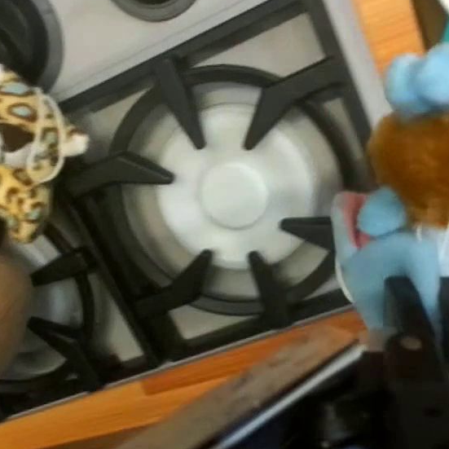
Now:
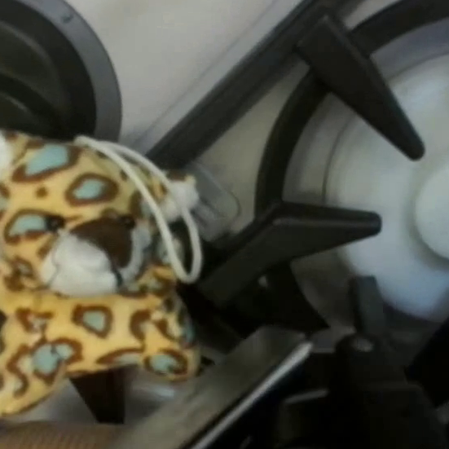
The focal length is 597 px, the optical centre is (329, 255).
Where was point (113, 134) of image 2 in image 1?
[51, 81]
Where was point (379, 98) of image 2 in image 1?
[185, 109]
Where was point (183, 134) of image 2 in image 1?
[88, 95]
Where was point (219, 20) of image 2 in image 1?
[127, 42]
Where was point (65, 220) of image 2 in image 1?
out of view
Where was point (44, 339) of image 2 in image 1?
out of view
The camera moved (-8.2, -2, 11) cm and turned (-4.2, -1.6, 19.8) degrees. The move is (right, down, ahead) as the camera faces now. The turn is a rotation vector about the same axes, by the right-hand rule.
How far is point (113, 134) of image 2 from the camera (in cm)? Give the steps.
In image 1: (51, 81)
Lens distortion: small
Corrected for the turn = (51, 81) rotated by (4.2, 1.6, -19.8) degrees = (16, 139)
Shift in x = 16 - 113 = -97 px
Pixels from centre = 16 - 329 = -313 px
Depth = (focal length × move right - pixels from centre × move ahead) / shift = (597 × (-8.2) - (-313) × 11) / (-97) = (-4895.4 - (-3443)) / (-97) = -1452.4 / (-97) = 15.0 cm
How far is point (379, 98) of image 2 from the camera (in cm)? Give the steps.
In image 1: (185, 109)
Lens distortion: small
Corrected for the turn = (185, 109) rotated by (4.2, 1.6, -19.8) degrees = (151, 120)
Shift in x = 151 - 379 = -228 px
Pixels from centre = 151 - 329 = -178 px
Depth = (focal length × move right - pixels from centre × move ahead) / shift = (597 × (-8.2) - (-178) × 11) / (-228) = (-4895.4 - (-1958)) / (-228) = -2937.4 / (-228) = 12.9 cm
